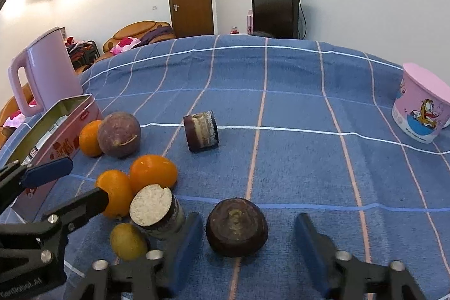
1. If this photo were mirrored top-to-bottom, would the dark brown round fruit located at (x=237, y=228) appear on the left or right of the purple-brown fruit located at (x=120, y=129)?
Right
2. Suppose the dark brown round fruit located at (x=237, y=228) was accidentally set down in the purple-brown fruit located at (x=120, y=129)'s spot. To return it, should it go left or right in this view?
Right
